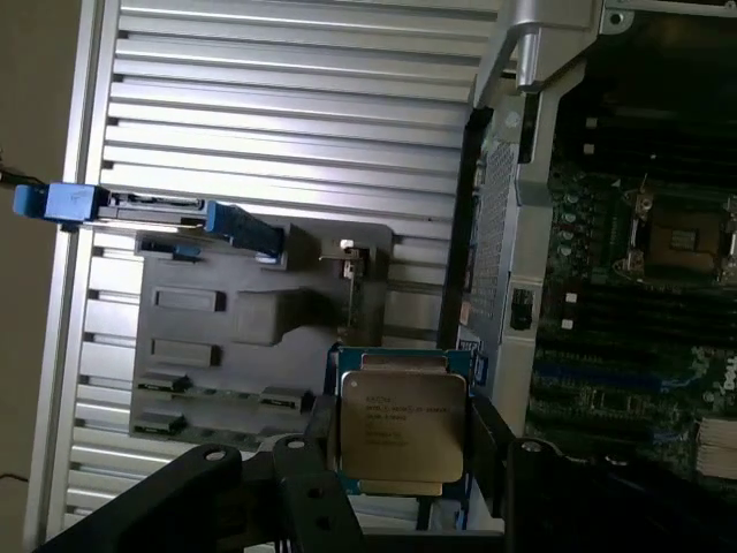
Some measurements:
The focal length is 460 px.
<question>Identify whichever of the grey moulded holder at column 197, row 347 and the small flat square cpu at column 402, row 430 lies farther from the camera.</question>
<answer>The grey moulded holder</answer>
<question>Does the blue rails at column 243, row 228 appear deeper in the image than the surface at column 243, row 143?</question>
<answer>No</answer>
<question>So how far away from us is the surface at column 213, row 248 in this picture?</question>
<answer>Approximately 0.386 m</answer>
